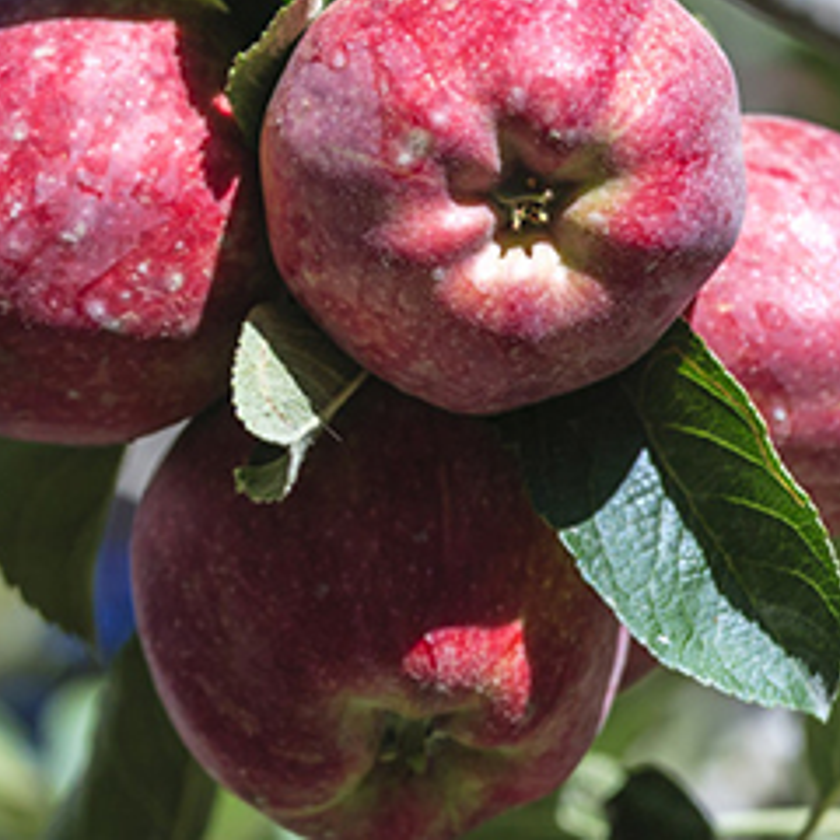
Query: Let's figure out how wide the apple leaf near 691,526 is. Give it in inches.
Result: ~1.4 in
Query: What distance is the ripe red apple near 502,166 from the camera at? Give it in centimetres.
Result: ~43.6 cm
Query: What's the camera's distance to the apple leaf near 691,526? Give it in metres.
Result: ~0.452 m
